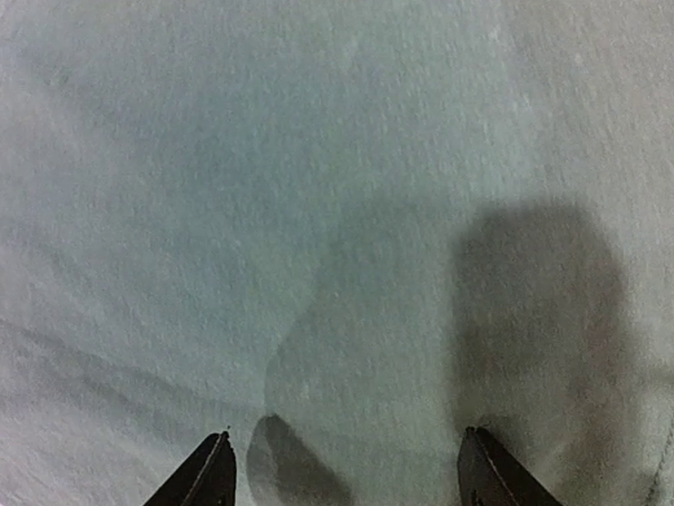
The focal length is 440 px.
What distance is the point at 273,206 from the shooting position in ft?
0.367

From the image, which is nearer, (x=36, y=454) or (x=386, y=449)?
(x=386, y=449)

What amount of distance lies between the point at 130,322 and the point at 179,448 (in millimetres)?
43

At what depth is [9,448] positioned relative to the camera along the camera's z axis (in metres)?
0.163

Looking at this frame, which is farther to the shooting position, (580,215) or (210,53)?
(210,53)

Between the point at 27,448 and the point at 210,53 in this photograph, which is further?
the point at 27,448

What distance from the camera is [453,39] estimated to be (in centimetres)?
9.6

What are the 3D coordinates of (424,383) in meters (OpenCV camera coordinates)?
(0.021, 0.032, 0.102)

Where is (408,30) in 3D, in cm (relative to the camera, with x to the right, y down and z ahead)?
(1.8, -5.5, 9.9)

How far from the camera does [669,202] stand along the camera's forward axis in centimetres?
8.3

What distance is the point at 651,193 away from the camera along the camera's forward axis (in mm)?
84

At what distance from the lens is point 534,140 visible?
0.302ft

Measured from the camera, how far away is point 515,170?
0.094 meters

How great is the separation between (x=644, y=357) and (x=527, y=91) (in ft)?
0.229

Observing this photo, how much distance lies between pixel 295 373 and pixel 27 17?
195 millimetres

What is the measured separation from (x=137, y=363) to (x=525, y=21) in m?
0.148

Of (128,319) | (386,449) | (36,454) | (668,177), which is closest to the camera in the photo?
(668,177)

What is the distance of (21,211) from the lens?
0.147m

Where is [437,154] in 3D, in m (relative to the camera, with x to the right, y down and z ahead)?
(0.023, -0.023, 0.099)

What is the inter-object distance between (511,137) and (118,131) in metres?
0.118

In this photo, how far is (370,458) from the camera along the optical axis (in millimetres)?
107

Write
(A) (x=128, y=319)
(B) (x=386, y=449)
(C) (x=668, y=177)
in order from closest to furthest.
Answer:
(C) (x=668, y=177) < (B) (x=386, y=449) < (A) (x=128, y=319)

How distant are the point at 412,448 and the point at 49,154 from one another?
0.158m
